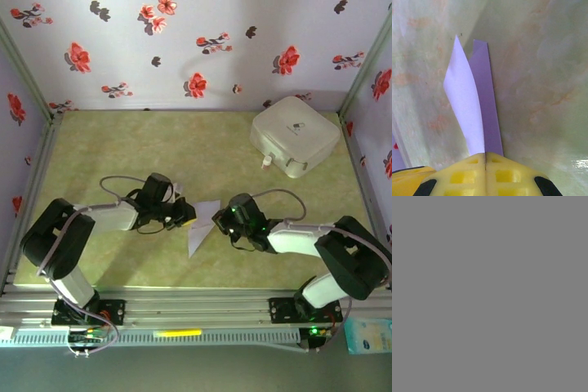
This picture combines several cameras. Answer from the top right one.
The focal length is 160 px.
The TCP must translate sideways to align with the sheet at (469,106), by 1.3 centimeters left.
